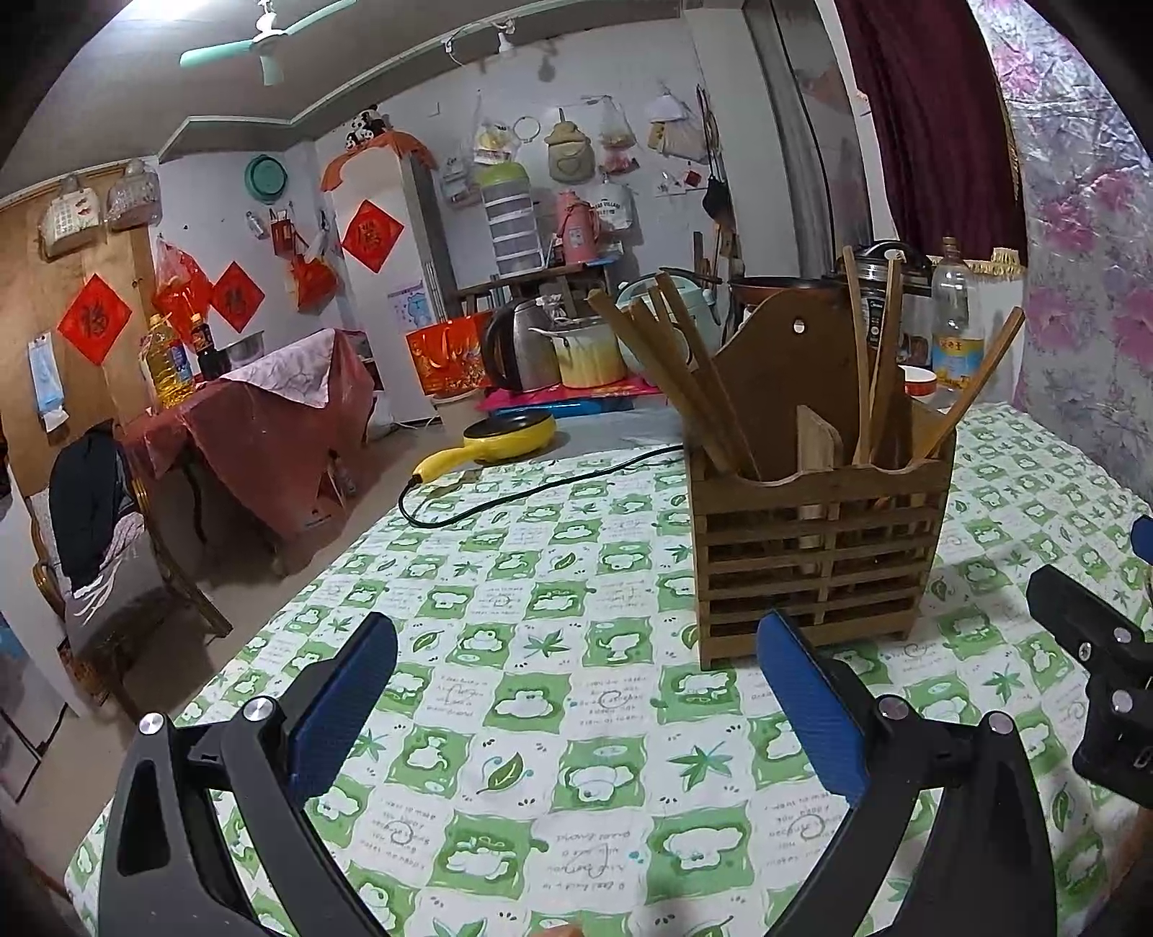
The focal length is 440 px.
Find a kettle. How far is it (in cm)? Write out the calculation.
Position in the image: (518, 356)
Endpoints: (481, 352), (551, 343)
Span in pixels = sqrt((551 - 481)**2 + (352 - 343)**2) = 71 px
Real span ~ 16.3 cm
Distance = focal length * real span / span in pixels = 440 * 16.3 / 71 = 101.0 cm
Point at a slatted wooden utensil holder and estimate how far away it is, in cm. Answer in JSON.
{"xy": [806, 545], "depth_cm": 20.1}
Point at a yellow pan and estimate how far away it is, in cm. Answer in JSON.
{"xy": [498, 437], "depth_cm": 64.9}
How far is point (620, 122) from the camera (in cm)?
173.1
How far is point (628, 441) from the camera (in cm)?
65.6
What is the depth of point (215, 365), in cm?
108.2
